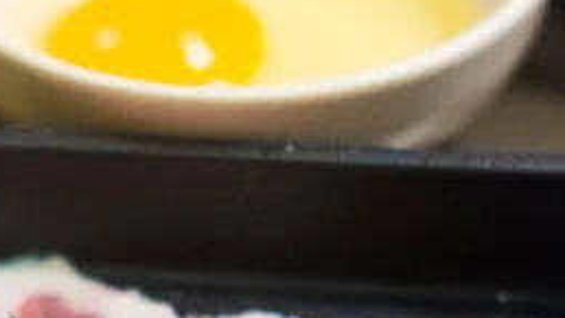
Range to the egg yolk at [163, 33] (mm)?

375 mm

